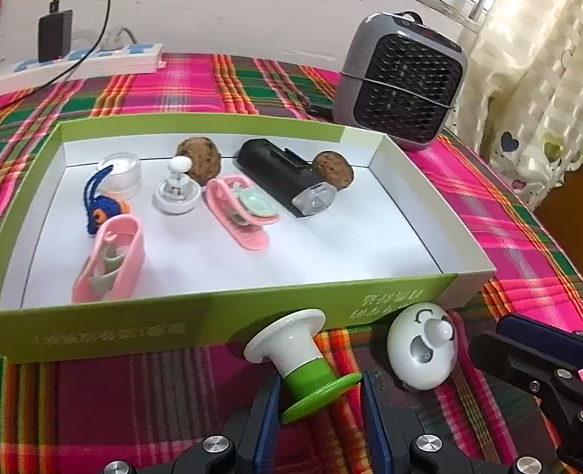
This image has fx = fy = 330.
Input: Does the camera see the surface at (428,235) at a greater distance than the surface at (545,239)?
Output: No.
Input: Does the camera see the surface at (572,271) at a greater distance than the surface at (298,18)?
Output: No.
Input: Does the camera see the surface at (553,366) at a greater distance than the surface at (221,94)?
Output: No.
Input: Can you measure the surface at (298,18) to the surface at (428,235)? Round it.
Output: Approximately 20 in.
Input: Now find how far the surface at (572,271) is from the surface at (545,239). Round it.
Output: Straight line: 2 in.
